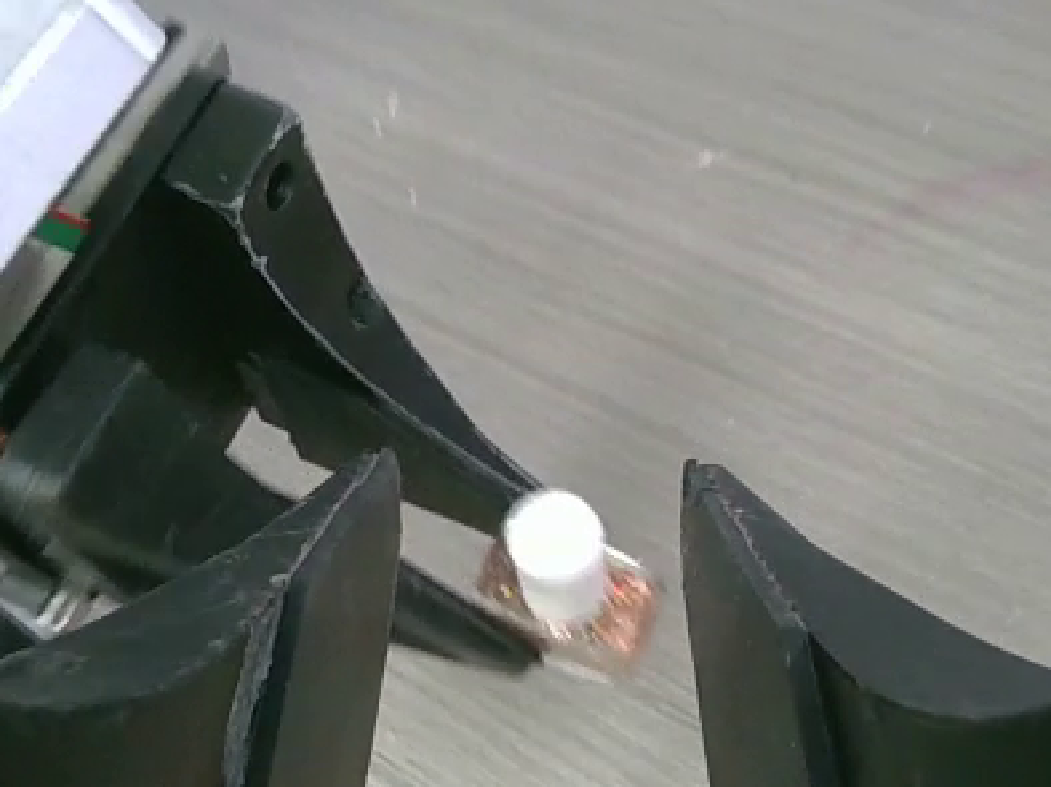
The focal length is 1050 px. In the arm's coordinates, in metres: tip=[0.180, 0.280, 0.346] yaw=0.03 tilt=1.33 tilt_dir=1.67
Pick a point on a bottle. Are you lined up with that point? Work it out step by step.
Bottle: pixel (564, 588)
Where the gripper would land if lowered vertically: (571, 533)
Offset right in the image ≈ -0.003 m
Offset up in the image ≈ -0.007 m
Image right, in the arm's axes = (cos(yaw), sin(yaw)) = (cos(0.03), sin(0.03)) = (1.000, 0.030)
Image up, in the arm's axes = (-sin(yaw), cos(yaw)) = (-0.030, 1.000)
Move = offset right * image right + offset up * image up = -0.003 * (1.000, 0.030) + (-0.007) * (-0.030, 1.000) = (-0.003, -0.007) m
Target = tip + move = (0.180, 0.280) + (-0.003, -0.007) = (0.177, 0.273) m
Length of the move = sqrt((-0.003)^2 + (-0.007)^2) = 0.008 m
Lined up (within 0.02 m)? 0.008 < 0.02, so yes
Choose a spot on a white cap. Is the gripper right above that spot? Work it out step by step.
White cap: pixel (553, 534)
Where the gripper would land if lowered vertically: (571, 533)
Offset right in the image ≈ -0.003 m
Offset up in the image ≈ 0.000 m
Image right, in the arm's axes = (cos(yaw), sin(yaw)) = (cos(0.03), sin(0.03)) = (1.000, 0.030)
Image up, in the arm's axes = (-sin(yaw), cos(yaw)) = (-0.030, 1.000)
Move = offset right * image right + offset up * image up = -0.003 * (1.000, 0.030) + 0.000 * (-0.030, 1.000) = (-0.003, 0.000) m
Target = tip + move = (0.180, 0.280) + (-0.003, 0.000) = (0.177, 0.280) m
Length of the move = sqrt((-0.003)^2 + 0.000^2) = 0.003 m
Lined up (within 0.02 m)? 0.003 < 0.02, so yes
